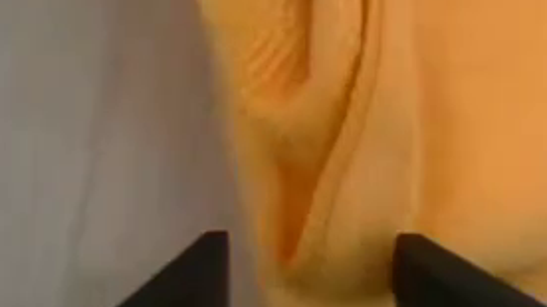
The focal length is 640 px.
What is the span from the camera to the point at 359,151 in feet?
0.36

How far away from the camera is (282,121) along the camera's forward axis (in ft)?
0.37

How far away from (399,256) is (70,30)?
0.330 feet

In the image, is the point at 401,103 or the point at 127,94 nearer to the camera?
the point at 401,103

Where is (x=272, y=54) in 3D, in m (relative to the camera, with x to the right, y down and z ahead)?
(0.000, -0.018, 0.117)

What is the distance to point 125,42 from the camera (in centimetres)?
16.0

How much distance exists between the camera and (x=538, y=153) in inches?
5.01

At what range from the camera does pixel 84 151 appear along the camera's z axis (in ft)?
0.50

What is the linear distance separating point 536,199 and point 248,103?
59 millimetres

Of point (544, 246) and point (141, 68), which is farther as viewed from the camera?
point (141, 68)

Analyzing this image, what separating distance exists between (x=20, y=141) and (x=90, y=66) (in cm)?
2.5

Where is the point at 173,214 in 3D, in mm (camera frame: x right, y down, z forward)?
(-24, 15, 153)

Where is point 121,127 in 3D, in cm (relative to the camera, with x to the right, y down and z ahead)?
(-3.7, -0.6, 15.5)

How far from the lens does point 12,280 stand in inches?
5.65

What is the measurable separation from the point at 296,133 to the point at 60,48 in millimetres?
74

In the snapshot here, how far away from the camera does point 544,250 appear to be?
0.13m

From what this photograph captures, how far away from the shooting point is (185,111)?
6.26 inches

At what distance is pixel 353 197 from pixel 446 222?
0.070ft

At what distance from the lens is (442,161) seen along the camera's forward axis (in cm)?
12.2

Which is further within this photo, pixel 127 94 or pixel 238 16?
pixel 127 94
